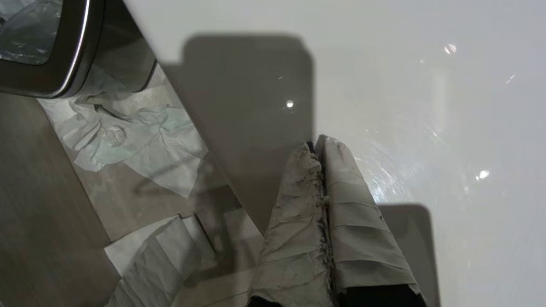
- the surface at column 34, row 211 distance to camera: 51.2 centimetres
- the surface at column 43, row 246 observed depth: 50.4 centimetres
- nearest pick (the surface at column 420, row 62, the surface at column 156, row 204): the surface at column 420, row 62
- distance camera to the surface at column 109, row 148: 63.7 centimetres
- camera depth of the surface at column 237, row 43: 17.5 centimetres
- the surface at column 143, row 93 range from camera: 66.6 centimetres
